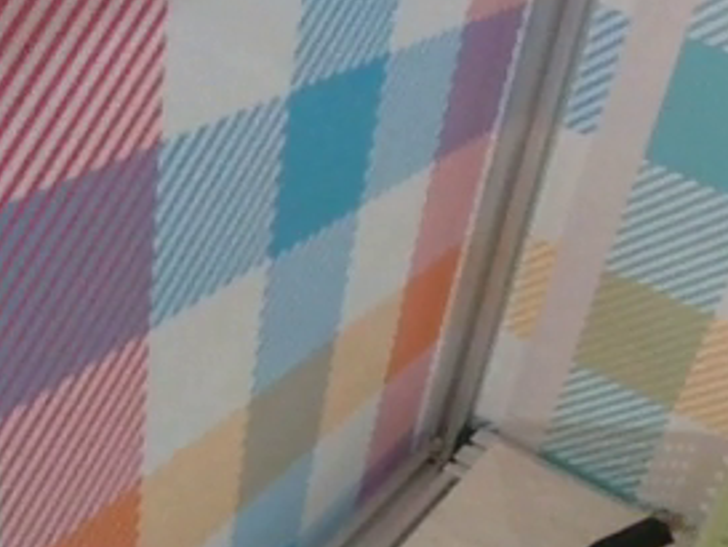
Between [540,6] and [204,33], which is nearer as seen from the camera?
[204,33]

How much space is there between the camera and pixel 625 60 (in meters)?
0.711

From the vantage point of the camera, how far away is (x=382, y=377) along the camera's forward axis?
0.742 meters

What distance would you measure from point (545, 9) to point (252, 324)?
0.308 m

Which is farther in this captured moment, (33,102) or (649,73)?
(649,73)

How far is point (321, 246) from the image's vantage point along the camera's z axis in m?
0.575

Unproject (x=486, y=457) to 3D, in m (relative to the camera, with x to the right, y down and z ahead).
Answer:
(0.098, 0.146, 0.818)

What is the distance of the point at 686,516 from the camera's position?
0.801 m

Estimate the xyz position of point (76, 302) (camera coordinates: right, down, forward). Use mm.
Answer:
(-109, 12, 413)

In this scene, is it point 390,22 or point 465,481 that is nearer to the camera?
point 390,22

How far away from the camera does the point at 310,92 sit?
19.81 inches

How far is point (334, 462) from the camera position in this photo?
73.1 centimetres

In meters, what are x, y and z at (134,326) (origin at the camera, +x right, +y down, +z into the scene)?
(-0.096, 0.023, 0.452)

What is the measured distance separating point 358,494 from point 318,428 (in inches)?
5.71

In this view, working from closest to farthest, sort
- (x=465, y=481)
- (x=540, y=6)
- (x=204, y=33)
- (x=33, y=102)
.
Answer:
(x=33, y=102) → (x=204, y=33) → (x=540, y=6) → (x=465, y=481)

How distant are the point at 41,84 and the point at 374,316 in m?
0.357

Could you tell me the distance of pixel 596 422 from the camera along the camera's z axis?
0.819 metres

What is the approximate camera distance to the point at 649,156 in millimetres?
724

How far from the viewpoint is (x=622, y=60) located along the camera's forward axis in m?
0.712

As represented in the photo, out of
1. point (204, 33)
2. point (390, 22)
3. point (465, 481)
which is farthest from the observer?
point (465, 481)

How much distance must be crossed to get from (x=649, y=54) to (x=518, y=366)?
26.8 cm

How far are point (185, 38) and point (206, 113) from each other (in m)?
0.036

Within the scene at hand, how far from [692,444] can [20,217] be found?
57.2 cm
